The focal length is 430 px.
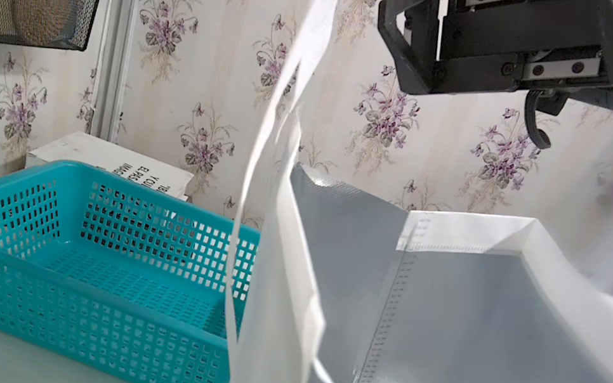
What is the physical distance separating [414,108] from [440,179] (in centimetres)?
13.9

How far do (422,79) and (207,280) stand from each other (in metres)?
0.415

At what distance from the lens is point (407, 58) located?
27.0 centimetres

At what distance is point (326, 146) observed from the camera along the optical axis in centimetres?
86.5

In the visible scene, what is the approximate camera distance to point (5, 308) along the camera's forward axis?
371 millimetres

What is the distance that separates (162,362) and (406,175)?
62.2 cm

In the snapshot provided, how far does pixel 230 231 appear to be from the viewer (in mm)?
583

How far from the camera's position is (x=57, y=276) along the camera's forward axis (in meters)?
0.340

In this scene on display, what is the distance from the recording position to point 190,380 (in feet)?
1.241

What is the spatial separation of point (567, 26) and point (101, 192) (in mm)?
537

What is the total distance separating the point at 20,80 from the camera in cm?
61.8

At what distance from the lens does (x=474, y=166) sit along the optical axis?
0.863 metres

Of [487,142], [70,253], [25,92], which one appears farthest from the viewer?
[487,142]

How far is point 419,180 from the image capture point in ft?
2.865

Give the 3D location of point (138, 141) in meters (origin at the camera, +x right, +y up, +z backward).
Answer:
(-0.354, 0.096, -0.876)

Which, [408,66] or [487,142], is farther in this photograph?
[487,142]

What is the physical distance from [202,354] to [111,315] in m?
0.087

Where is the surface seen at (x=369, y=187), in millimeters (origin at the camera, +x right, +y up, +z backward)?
(122, 3, -880)

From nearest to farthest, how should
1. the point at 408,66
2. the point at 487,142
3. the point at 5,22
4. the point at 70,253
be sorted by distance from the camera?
the point at 408,66 → the point at 5,22 → the point at 70,253 → the point at 487,142

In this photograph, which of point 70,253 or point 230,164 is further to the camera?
point 230,164

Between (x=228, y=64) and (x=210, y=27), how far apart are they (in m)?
0.069

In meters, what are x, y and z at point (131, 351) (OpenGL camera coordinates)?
(-0.164, -0.140, -0.372)

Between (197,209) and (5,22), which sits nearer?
(5,22)
